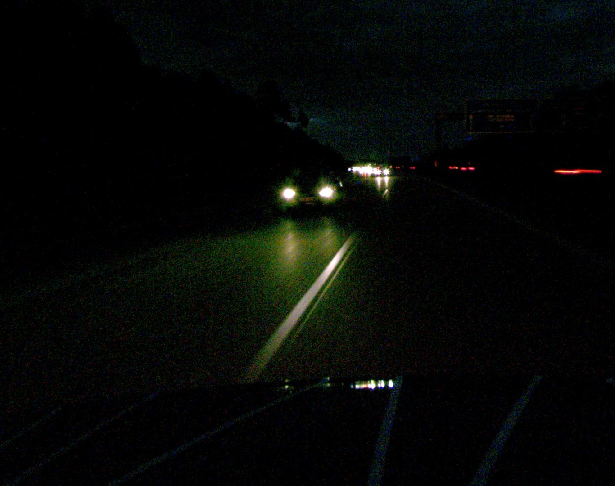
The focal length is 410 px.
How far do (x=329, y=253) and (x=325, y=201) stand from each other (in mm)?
6877

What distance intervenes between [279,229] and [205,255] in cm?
331

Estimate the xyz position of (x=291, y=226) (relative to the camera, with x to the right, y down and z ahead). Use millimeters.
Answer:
(-458, -480, 12565)

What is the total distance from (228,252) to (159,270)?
1516 mm

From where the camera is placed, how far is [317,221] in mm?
13363

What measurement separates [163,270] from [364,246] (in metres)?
3.71

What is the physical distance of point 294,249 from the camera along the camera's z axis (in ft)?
29.4

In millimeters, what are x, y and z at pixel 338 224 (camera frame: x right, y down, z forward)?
(911, -523, 12351)

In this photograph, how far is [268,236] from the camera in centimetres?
1106

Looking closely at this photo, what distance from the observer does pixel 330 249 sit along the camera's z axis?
341 inches

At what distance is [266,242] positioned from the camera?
1020cm

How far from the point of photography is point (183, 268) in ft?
26.7

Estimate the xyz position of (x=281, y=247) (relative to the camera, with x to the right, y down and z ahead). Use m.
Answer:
(-0.53, 0.08, 9.40)

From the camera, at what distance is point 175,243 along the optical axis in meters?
11.0

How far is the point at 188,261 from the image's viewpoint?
28.5 feet

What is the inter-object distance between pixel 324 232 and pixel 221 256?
3038mm

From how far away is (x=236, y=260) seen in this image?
8.38 m
